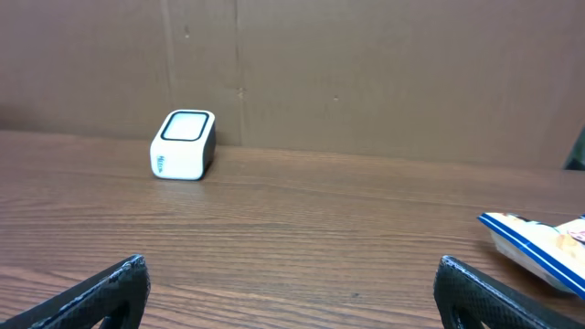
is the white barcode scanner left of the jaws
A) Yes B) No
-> A
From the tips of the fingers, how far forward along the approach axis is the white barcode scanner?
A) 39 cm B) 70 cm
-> A
